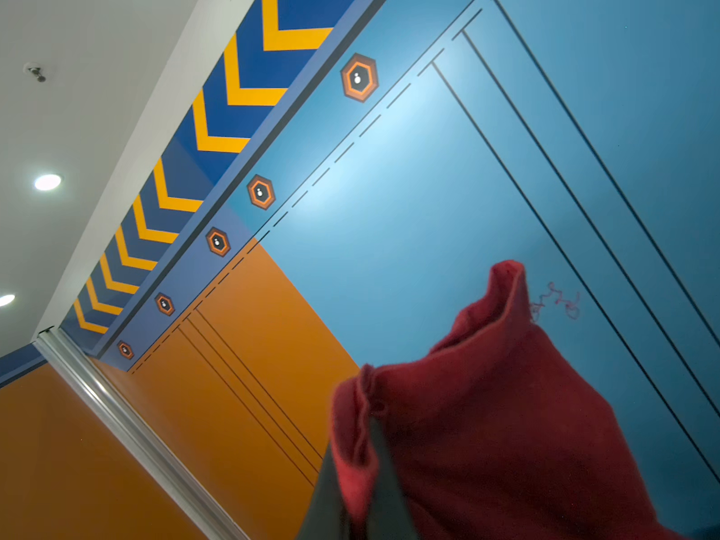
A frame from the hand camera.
Which is more close to camera, the surface at <634, 68> or the surface at <705, 494>?
Answer: the surface at <634, 68>
What distance is the surface at <334, 473> from the camera at? (in centimetres)
Answer: ~7.2 cm
The surface at <452, 182> — depth? (in centimetres)
Answer: ~35.7 cm
